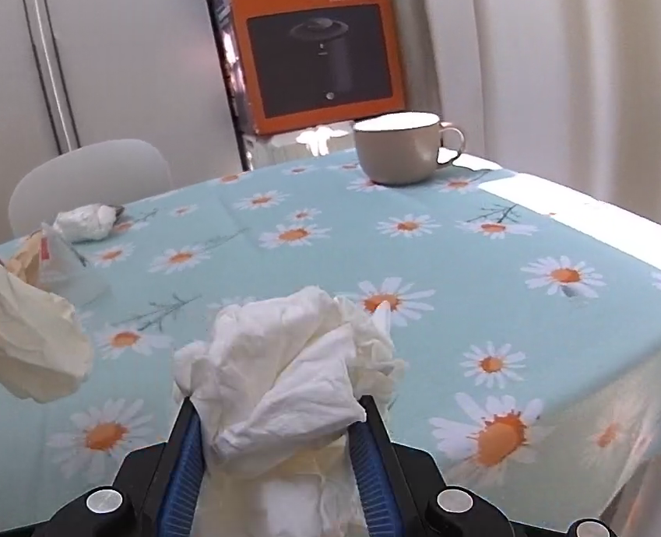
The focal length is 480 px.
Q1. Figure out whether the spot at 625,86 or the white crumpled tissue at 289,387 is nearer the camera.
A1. white crumpled tissue at 289,387

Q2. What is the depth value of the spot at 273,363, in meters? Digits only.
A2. 0.114

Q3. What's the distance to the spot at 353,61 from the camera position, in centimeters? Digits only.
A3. 119.1

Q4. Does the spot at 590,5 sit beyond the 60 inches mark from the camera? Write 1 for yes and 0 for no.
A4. 0

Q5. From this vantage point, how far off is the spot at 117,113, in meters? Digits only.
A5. 1.247

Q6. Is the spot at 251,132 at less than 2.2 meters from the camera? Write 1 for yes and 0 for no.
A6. 1

